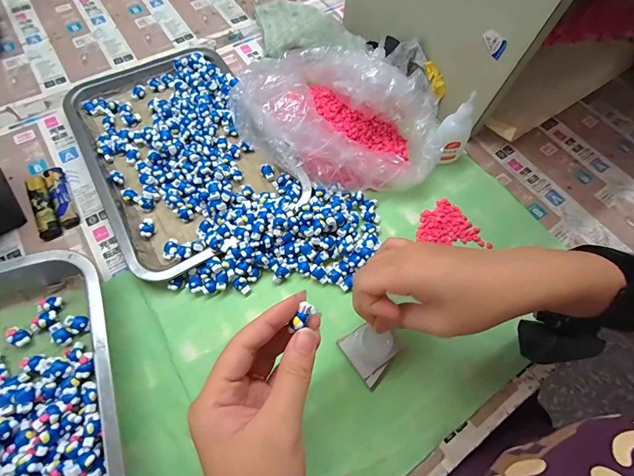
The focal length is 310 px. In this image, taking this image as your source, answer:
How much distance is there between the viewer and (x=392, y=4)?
1.444 feet

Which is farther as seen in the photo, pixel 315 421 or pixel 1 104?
pixel 1 104

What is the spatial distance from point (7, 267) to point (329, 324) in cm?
30.0

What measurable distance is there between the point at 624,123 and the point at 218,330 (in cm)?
58.7

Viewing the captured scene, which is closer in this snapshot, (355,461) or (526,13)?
(355,461)

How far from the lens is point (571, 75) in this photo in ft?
1.52

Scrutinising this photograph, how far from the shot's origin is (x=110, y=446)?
0.23 meters

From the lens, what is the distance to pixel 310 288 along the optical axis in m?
0.33

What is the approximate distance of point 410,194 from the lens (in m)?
0.38

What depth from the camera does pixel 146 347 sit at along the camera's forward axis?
30.0 centimetres

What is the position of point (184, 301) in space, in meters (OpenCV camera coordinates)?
(-0.135, 0.064, 0.321)

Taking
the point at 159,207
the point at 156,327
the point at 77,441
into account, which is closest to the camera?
the point at 77,441

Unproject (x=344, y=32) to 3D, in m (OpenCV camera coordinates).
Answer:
(0.042, -0.312, 0.478)

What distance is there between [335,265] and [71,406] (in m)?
0.26

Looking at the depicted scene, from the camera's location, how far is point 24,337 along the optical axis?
0.29 meters

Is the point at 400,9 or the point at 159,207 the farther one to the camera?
the point at 400,9

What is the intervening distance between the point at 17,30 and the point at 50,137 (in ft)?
0.76

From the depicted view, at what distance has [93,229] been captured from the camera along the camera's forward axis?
35.1cm

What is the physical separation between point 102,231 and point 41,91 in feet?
0.82

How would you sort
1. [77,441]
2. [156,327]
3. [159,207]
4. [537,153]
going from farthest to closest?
1. [537,153]
2. [159,207]
3. [156,327]
4. [77,441]

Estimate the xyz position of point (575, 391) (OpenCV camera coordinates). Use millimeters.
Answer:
(750, 444, 913)

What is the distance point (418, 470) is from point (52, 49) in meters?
0.70

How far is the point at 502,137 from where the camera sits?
0.41 m
